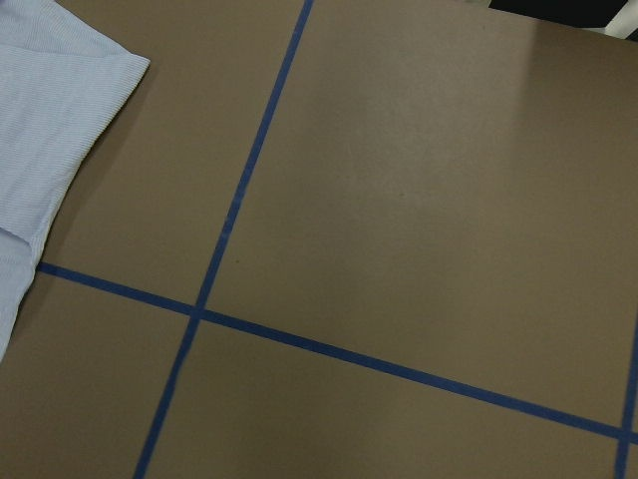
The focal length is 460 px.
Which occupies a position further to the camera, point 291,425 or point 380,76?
point 380,76

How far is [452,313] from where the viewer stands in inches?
16.94

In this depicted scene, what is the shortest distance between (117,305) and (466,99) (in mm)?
406

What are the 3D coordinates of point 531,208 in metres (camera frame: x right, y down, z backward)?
(0.208, -0.029, -0.453)

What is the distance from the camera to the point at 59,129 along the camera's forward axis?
1.576 feet

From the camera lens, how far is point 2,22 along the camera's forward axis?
1.692ft

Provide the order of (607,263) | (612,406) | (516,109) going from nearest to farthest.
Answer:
(612,406) < (607,263) < (516,109)

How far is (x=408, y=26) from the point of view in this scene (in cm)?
50.3

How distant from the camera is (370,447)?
405 mm

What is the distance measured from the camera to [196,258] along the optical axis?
447 mm

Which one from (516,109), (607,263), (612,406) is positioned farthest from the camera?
(516,109)

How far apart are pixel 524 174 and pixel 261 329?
0.986 feet

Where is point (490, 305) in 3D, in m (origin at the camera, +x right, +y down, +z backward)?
(0.160, 0.063, -0.431)

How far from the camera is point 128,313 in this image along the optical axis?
0.436m

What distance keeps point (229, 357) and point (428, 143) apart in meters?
0.287

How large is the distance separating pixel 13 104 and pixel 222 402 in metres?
0.386

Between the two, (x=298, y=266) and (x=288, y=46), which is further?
(x=288, y=46)

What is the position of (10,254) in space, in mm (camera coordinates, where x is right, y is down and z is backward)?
(-303, 17, -449)

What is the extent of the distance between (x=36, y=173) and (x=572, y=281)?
0.534 metres

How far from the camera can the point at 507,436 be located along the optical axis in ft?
1.328

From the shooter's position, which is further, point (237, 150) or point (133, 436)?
point (237, 150)

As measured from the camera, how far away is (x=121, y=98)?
488mm

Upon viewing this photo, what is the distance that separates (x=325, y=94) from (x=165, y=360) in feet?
1.014
